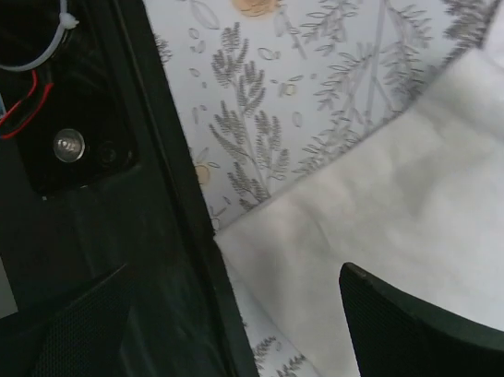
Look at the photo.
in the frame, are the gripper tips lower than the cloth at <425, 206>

Yes.

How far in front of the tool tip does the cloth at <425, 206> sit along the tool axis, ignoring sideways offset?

Roughly 4.9 centimetres.

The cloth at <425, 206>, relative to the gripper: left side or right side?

The cloth at <425, 206>? right.

